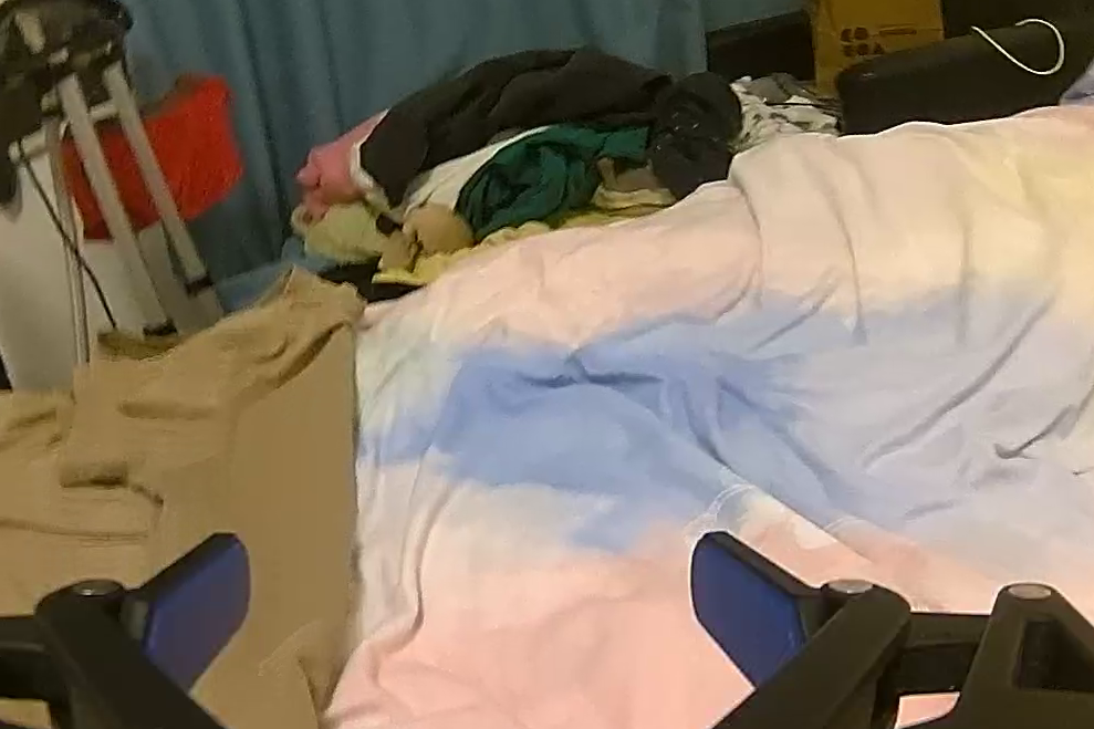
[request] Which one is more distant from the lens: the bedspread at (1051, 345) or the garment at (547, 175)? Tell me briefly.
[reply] The garment.
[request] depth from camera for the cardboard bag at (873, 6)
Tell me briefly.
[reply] That's 1317 millimeters.
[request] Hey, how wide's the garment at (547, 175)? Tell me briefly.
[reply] It measures about 128 millimeters.
